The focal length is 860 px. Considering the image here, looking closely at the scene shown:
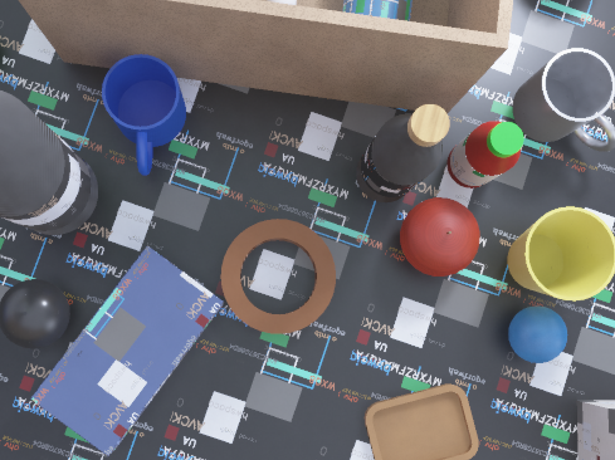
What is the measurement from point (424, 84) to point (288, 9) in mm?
184

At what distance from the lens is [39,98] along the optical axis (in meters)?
0.876

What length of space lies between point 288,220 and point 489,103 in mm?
249

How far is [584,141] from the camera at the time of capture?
88.0 cm

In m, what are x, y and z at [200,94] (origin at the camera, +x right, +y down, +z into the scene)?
(-0.111, -0.140, 0.886)

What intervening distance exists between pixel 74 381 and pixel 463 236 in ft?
1.296

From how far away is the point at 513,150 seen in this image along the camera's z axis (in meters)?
0.766

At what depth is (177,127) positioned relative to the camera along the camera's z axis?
33.84 inches

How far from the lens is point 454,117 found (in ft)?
2.954

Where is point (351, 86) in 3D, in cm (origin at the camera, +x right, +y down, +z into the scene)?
(4.3, -14.1, 83.9)

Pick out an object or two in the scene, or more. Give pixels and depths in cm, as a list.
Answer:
- tray (421,431): 86.1 cm
- bottle (6,161): 61.1 cm

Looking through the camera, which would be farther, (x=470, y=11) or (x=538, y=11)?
(x=538, y=11)

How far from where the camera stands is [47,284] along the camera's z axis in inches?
31.96

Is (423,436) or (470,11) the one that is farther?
(423,436)

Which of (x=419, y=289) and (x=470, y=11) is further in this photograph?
(x=419, y=289)

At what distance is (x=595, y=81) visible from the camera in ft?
2.788

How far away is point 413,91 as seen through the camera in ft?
2.723

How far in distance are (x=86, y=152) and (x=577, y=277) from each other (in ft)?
1.671
